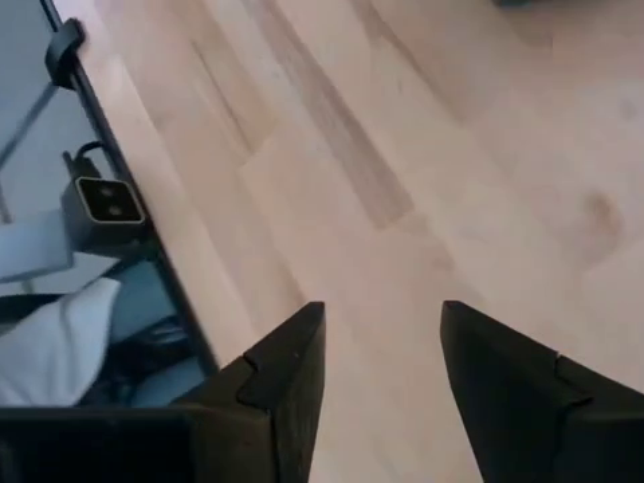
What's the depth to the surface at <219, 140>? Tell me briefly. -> Approximately 32.6 centimeters.
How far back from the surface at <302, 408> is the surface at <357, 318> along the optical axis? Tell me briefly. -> Approximately 18.9 centimeters.
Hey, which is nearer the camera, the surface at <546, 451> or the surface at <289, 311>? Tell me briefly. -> The surface at <546, 451> is nearer the lens.
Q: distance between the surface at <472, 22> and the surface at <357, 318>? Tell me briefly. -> Roughly 18.1 centimeters.
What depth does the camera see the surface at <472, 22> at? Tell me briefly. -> I'd say 23.3 centimeters.
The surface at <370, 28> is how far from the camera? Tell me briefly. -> Roughly 26.5 centimeters from the viewpoint.
